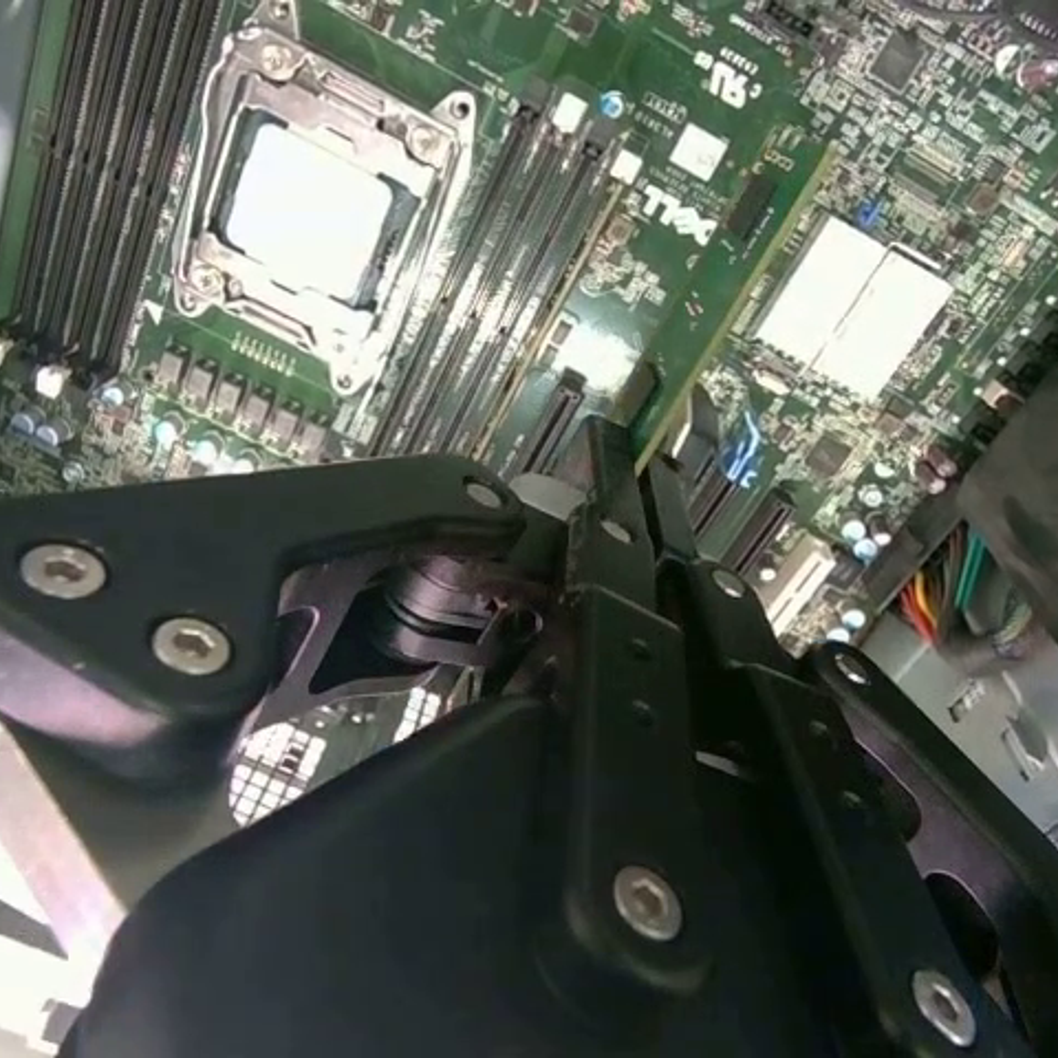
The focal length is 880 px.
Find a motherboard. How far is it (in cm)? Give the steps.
Location: (314, 230)
Edge pixels: (14, 177), (1017, 351)
Size in pixels = √((1017 − 14)² + (351 − 177)²) = 1018 px
Physical size ≈ 31.8 cm
Depth = focal length × physical size / size in pixels = 880 × 31.8 / 1018 = 27.5 cm
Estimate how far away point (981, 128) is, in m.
0.243
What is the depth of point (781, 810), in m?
0.084
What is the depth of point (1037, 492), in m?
0.232
